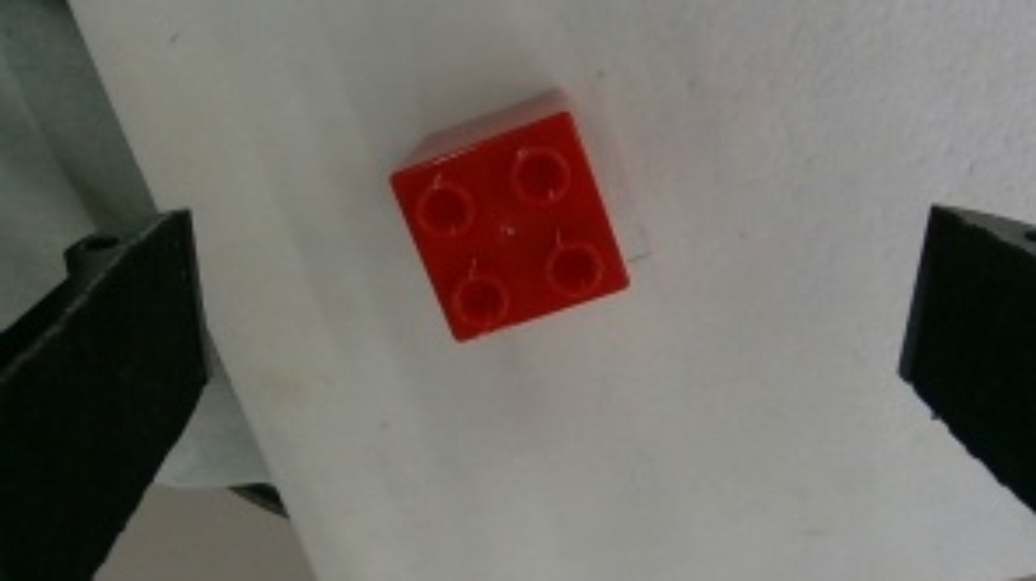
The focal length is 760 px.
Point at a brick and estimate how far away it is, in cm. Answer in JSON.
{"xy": [512, 243], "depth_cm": 12.5}
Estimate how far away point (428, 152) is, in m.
0.134
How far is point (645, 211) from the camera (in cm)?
16.1
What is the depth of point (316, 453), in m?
0.178
